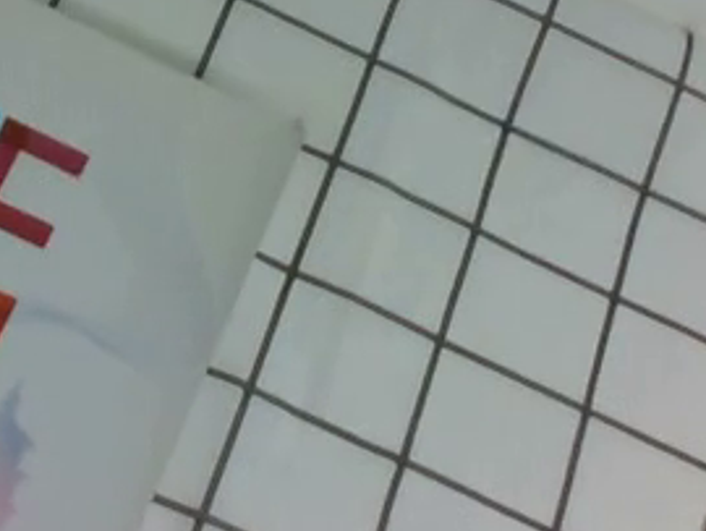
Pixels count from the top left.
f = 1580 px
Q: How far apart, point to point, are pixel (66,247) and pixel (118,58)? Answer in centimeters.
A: Roughly 6.2 cm.
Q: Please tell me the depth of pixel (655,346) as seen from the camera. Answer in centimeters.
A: Roughly 49.9 cm.
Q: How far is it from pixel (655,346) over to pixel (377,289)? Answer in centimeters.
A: Roughly 9.1 cm.
